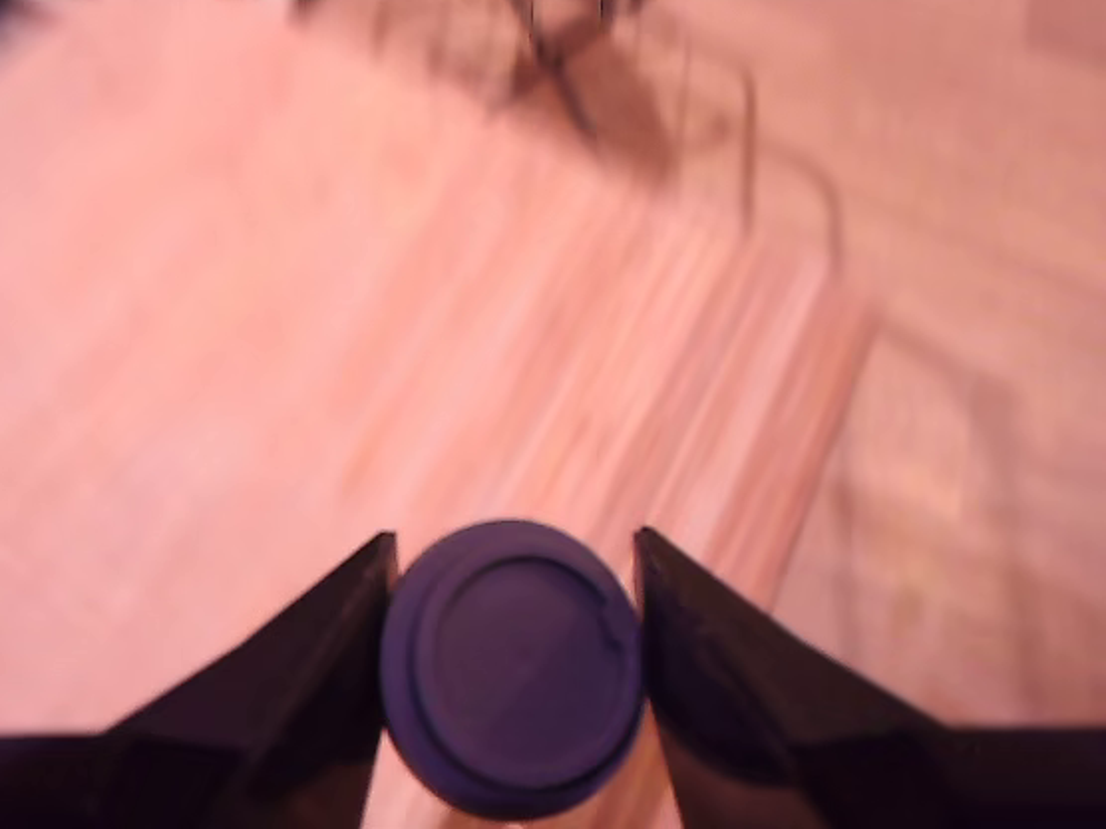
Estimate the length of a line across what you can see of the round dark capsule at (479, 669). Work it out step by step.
Physical size ≈ 3.1 cm
Endpoints: (380, 669), (639, 669)
Apparent size = 639 - 380 = 259 px
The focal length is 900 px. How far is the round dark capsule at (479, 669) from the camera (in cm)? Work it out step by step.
Distance from the camera = focal length × physical size / apparent size = 900 × 3.1 / 259 = 10.8 cm
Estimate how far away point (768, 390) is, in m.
0.241
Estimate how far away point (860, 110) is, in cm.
129.7
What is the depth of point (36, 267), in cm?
23.7
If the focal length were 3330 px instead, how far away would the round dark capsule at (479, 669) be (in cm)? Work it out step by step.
Distance from the camera = focal length × physical size / apparent size = 3330 × 3.1 / 259 = 39.9 cm
